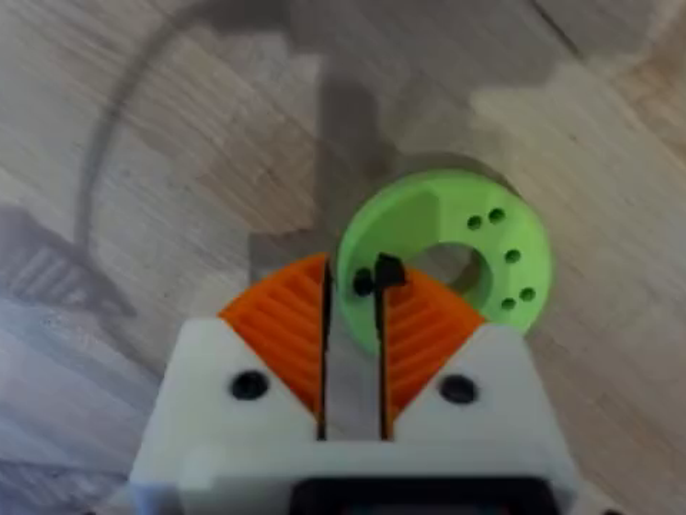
[request] how far is point (x=62, y=203) from the screw near (x=363, y=285) in real life
Report lengths in millimetres. Use a full sentence.
[reply] A string stretched from the screw near (x=363, y=285) to point (x=62, y=203) would measure 129 mm.
[request] Give me the range from the camera to the screw near (x=363, y=285). Report lengths in millimetres. Use a full sentence.
[reply] The distance between the lens and the screw near (x=363, y=285) is 202 mm.
[request] Compute the depth of point (x=62, y=203) in camera coordinates. Report lengths in millimetres. Use a full sentence.
[reply] From the lens, point (x=62, y=203) is about 216 mm away.
[request] Hey, which is nearer the camera, point (x=116, y=371) or point (x=223, y=33)? Use a full sentence.
[reply] Of the two, point (x=116, y=371) and point (x=223, y=33), the one nearest the camera is point (x=223, y=33).
[request] Can you tell how far point (x=77, y=316) is from the camera? Report lengths in millimetres. Use a full sentence.
[reply] Along the camera's viewing axis, point (x=77, y=316) is 236 mm out.
[request] Checking: how far is point (x=49, y=182) from my camera right now? Report lengths in millimetres. Use a full sentence.
[reply] The depth at point (x=49, y=182) is 212 mm.
[request] Work out how far point (x=392, y=222) is from the camera's viewpoint. Report lengths in millimetres. Use a full sentence.
[reply] Along the camera's viewing axis, point (x=392, y=222) is 212 mm out.
[request] does point (x=422, y=193) sit further than 100 mm away from the lens
[reply] Yes
